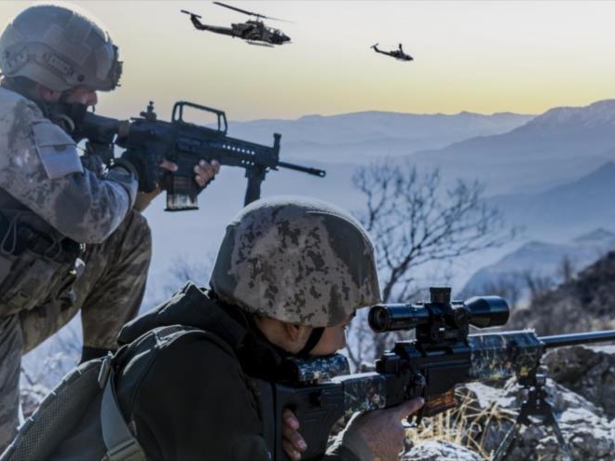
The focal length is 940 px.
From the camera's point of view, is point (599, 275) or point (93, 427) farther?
point (599, 275)

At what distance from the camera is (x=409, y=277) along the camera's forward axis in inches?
611

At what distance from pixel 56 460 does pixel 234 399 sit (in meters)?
0.59

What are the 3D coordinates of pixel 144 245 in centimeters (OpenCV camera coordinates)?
(-99, 9, 574)

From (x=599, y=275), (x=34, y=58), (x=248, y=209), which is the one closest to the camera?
(x=248, y=209)

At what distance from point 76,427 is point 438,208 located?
1484cm

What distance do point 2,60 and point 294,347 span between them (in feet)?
8.89

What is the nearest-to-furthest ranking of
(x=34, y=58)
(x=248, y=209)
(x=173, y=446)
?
(x=173, y=446), (x=248, y=209), (x=34, y=58)

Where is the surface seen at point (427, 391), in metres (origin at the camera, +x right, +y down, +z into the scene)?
(0.50, 0.67, 3.90)

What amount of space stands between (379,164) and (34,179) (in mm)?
14149

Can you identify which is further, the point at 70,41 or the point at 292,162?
the point at 292,162

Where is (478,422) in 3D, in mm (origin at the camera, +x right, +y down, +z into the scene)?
(1055, 1184, 5800)

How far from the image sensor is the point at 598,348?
694cm

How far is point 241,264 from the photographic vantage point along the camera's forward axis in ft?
10.4

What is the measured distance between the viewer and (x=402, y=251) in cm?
1563

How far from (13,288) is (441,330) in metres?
2.19

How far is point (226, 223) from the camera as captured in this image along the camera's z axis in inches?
132

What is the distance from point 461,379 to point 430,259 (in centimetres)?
1188

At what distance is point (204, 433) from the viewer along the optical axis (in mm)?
2727

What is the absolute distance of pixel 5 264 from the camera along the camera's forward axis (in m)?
4.67

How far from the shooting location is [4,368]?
15.9 feet

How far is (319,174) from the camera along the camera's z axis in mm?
8054

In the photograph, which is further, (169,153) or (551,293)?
(551,293)
